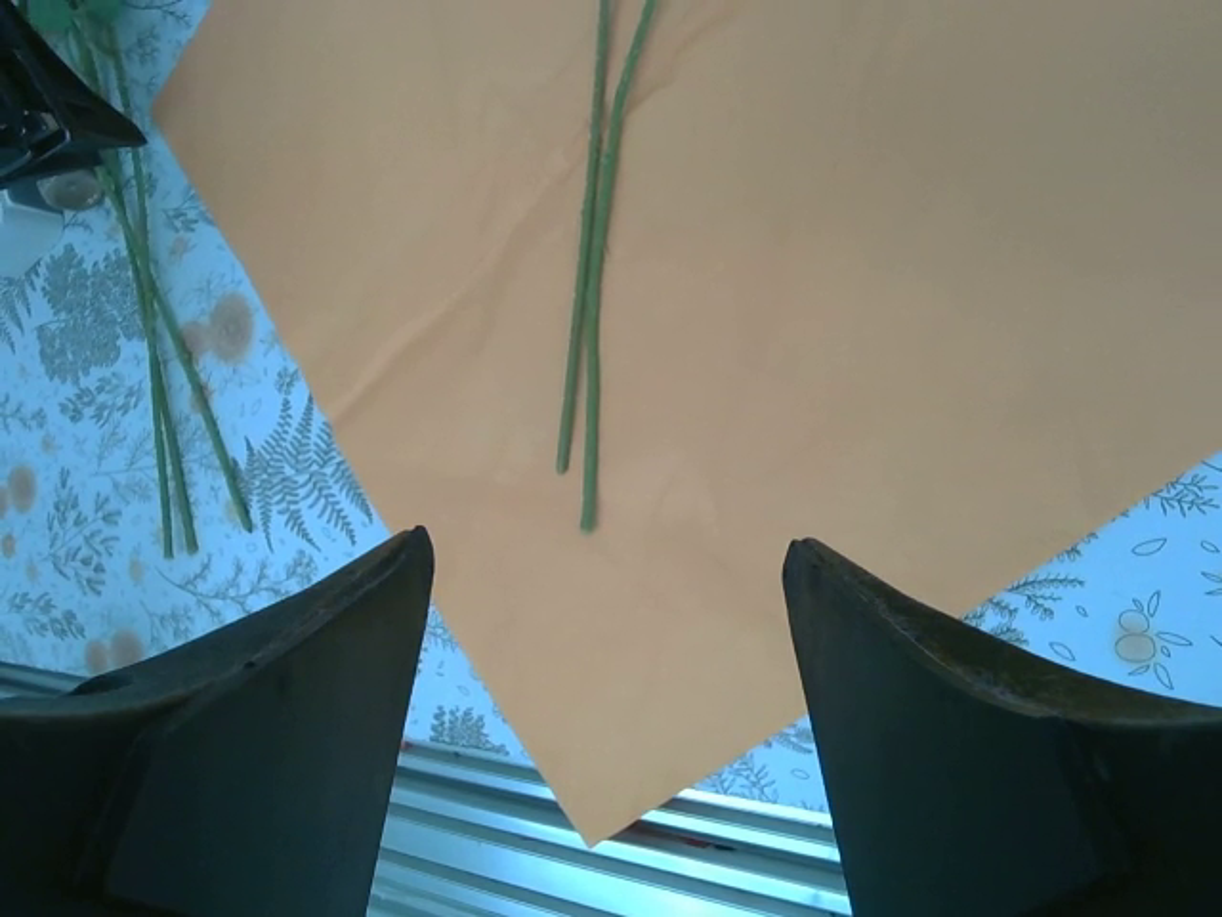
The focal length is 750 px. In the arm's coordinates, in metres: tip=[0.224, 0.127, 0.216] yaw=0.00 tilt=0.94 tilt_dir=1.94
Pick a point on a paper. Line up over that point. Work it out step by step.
Paper: pixel (913, 316)
Spot straight below the gripper: (821, 493)
Gap right in the picture ≈ 0.038 m
Gap up in the picture ≈ 0.076 m
Picture right, in the arm's axes = (cos(yaw), sin(yaw)) = (cos(0.00), sin(0.00)) = (1.000, 0.000)
Picture up, in the arm's axes = (-sin(yaw), cos(yaw)) = (0.000, 1.000)
Move = gap right × picture right + gap up × picture up = 0.038 × (1.000, 0.000) + 0.076 × (0.000, 1.000) = (0.038, 0.076) m
Goal = tip + move = (0.224, 0.127) + (0.038, 0.076) = (0.262, 0.203) m
Distance to move = √(0.038² + 0.076²) = 0.085 m
Lined up before the move (within 0.02 m)? 0.085 ≥ 0.02, so no
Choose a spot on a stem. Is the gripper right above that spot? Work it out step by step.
Stem: pixel (575, 319)
Spot straight below the gripper: (821, 493)
Gap right in the picture ≈ -0.120 m
Gap up in the picture ≈ 0.084 m
Picture right, in the arm's axes = (cos(yaw), sin(yaw)) = (cos(0.00), sin(0.00)) = (1.000, 0.000)
Picture up, in the arm's axes = (-sin(yaw), cos(yaw)) = (0.000, 1.000)
Move = gap right × picture right + gap up × picture up = -0.120 × (1.000, 0.000) + 0.084 × (0.000, 1.000) = (-0.120, 0.084) m
Goal = tip + move = (0.224, 0.127) + (-0.120, 0.084) = (0.104, 0.211) m
Distance to move = √((-0.120)² + 0.084²) = 0.146 m
Lined up (within 0.02 m)? 0.146 ≥ 0.02, so no
